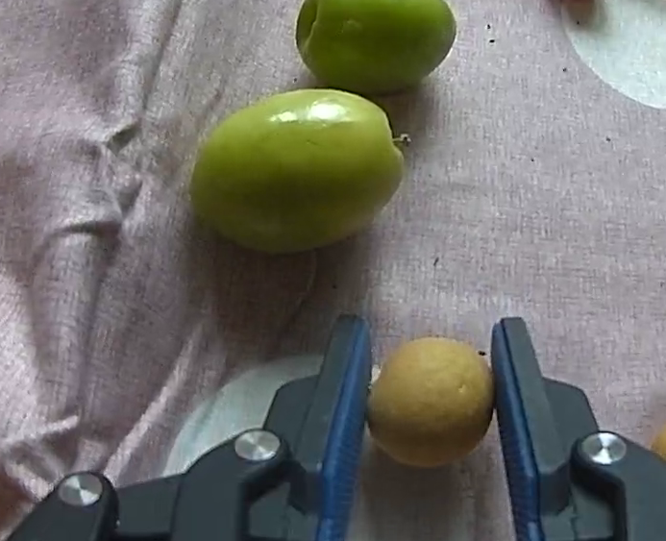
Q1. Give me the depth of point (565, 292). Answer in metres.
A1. 0.143 metres

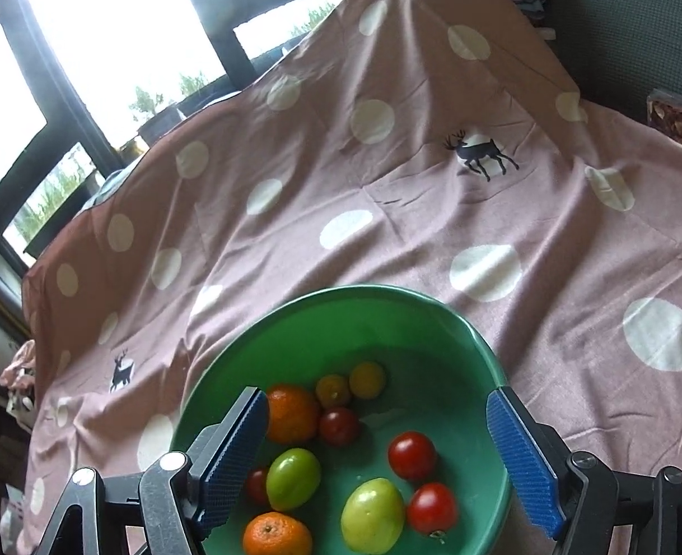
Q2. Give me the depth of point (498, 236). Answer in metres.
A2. 0.296 metres

